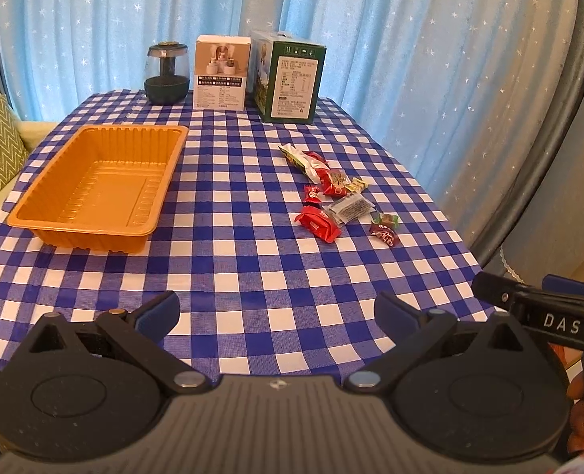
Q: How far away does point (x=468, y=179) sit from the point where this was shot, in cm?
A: Looks like 115.7 centimetres.
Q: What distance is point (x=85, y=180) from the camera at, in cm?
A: The depth is 41.4 centimetres.
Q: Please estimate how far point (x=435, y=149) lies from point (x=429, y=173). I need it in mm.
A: Straight line: 117 millimetres.
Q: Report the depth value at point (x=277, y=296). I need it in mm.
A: About 338 millimetres.
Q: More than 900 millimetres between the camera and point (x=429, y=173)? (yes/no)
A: yes
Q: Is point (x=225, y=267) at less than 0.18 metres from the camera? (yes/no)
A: no
